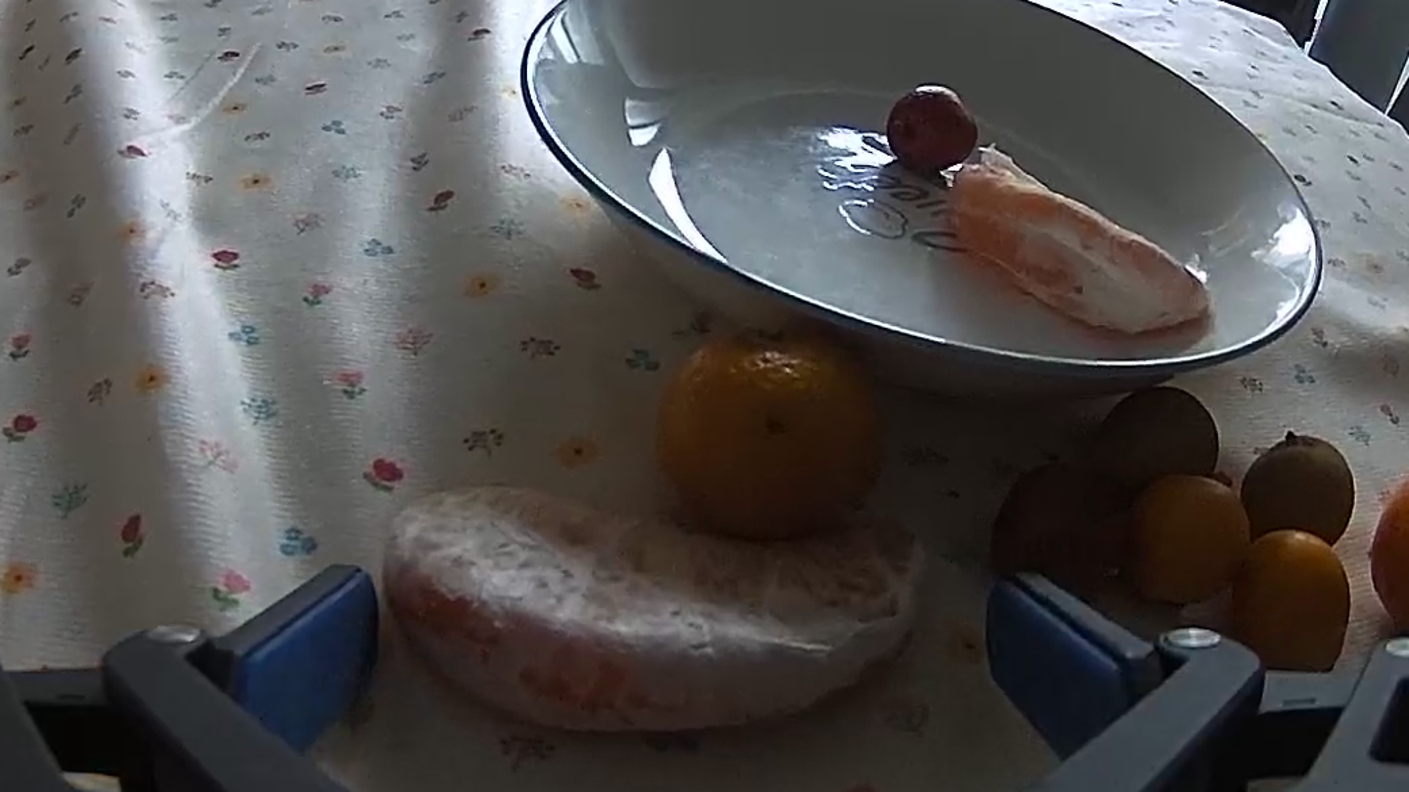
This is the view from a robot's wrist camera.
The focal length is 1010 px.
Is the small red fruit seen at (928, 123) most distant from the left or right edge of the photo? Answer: left
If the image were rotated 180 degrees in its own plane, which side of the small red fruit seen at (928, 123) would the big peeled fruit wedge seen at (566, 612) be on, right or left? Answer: right
